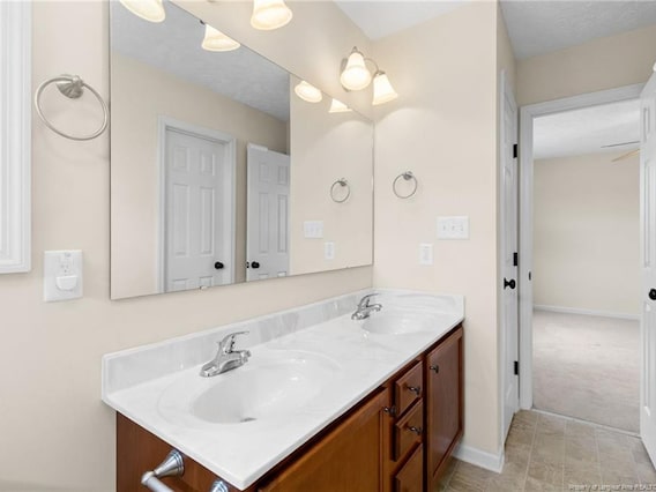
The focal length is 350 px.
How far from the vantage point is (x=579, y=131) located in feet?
13.6

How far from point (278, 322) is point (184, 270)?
49cm

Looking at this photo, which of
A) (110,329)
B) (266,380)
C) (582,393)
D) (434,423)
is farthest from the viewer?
(582,393)

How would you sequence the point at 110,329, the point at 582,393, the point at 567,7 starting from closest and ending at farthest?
the point at 110,329 < the point at 567,7 < the point at 582,393

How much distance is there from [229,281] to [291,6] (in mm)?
1277

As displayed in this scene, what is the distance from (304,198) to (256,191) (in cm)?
32

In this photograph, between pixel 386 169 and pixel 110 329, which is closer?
pixel 110 329

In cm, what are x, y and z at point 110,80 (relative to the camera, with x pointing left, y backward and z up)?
(60, -95, 46)

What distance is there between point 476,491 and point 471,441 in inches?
9.9

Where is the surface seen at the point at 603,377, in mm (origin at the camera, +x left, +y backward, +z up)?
(-2366, -3038, -1126)

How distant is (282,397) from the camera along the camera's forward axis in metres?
1.16

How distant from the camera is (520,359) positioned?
2.53 m

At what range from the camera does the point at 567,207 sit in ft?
18.2

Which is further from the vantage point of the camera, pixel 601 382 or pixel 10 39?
pixel 601 382

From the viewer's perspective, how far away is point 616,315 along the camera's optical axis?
520 cm

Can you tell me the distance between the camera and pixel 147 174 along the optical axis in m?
1.04

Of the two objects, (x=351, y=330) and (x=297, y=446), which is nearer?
(x=297, y=446)

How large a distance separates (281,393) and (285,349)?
0.19 metres

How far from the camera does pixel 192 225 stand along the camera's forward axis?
116 centimetres

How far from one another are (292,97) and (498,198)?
1149mm

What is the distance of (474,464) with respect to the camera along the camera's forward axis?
187 cm

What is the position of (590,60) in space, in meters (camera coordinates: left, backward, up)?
(-1.75, -2.35, 1.23)

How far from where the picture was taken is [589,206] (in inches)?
212
